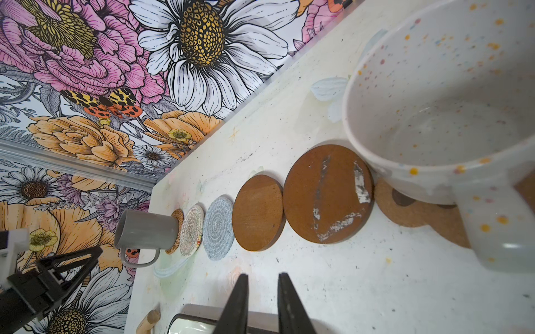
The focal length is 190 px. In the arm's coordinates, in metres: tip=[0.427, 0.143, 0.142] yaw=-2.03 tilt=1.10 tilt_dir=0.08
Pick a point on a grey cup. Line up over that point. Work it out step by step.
Grey cup: pixel (147, 231)
Going straight down, the gripper lands at: (356, 273)
Gap right in the image ≈ -0.408 m
Gap up in the image ≈ 0.072 m
Image right, in the arm's axes = (cos(yaw), sin(yaw)) = (cos(-2.03), sin(-2.03)) = (-0.443, -0.896)
Image up, in the arm's axes = (-sin(yaw), cos(yaw)) = (0.896, -0.443)
Move = gap right * image right + gap up * image up = -0.408 * (-0.443, -0.896) + 0.072 * (0.896, -0.443) = (0.245, 0.334) m
New position = tip + move = (0.427, 0.143) + (0.245, 0.334) = (0.672, 0.477) m
Length of the move = sqrt(0.245^2 + 0.334^2) = 0.414 m
Lined up before the move (within 0.02 m)? 0.414 >= 0.02, so no
